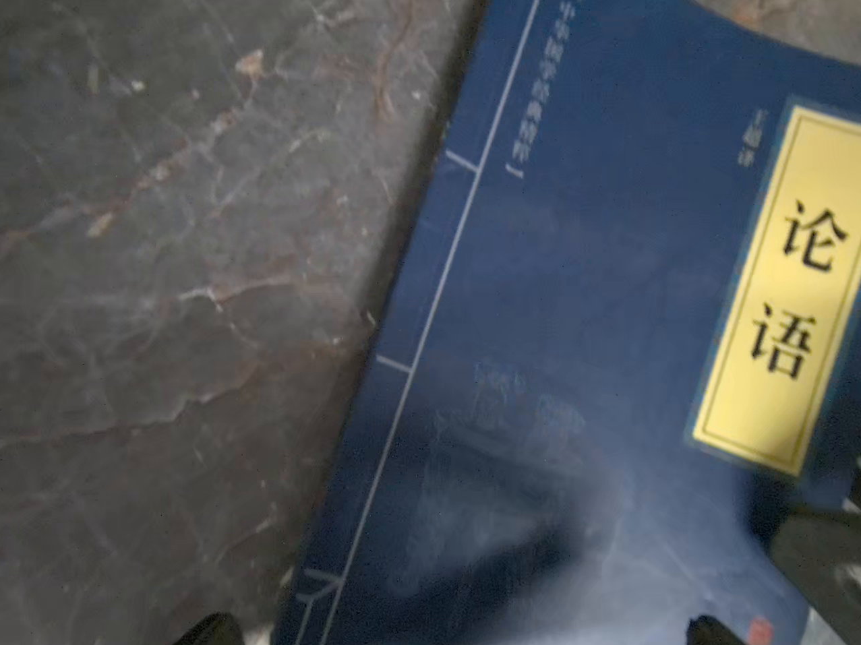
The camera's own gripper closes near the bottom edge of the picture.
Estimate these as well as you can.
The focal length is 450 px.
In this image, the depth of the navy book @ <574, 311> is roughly 116 millimetres.
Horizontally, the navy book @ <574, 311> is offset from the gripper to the right.
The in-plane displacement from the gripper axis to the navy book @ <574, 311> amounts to 30 millimetres to the right and 52 millimetres up.
